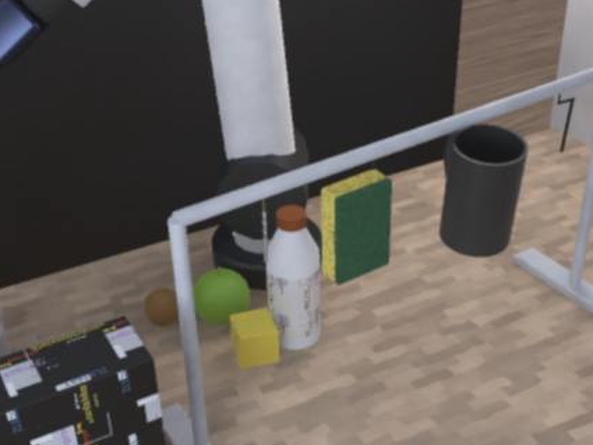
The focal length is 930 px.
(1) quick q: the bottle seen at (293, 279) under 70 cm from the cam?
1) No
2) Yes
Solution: 1
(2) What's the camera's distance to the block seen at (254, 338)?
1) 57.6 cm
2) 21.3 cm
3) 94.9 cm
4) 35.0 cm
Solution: 3
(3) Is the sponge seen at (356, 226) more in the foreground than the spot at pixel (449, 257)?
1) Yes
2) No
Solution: 1
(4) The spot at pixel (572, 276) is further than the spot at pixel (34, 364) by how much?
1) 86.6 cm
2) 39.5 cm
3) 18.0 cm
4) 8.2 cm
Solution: 2
